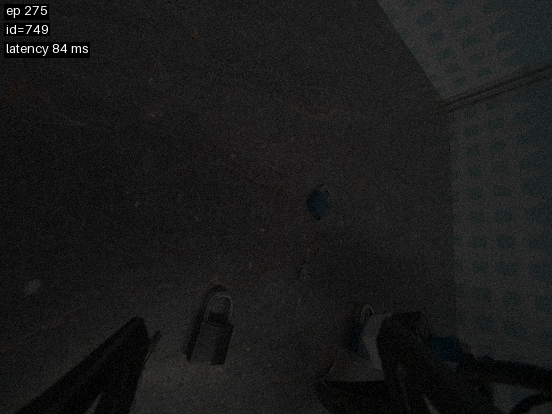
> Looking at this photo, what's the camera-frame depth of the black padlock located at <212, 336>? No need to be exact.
~185 millimeters
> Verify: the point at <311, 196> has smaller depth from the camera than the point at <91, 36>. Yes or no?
no
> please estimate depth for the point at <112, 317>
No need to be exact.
~153 millimeters
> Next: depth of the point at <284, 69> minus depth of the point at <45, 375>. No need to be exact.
~152 millimeters
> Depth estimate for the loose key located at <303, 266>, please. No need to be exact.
~273 millimeters
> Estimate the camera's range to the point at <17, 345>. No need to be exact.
~124 millimeters
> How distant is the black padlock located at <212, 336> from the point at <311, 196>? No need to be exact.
~181 millimeters
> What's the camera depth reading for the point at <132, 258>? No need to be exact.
~164 millimeters
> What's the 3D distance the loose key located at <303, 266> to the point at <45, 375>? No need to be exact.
~222 millimeters
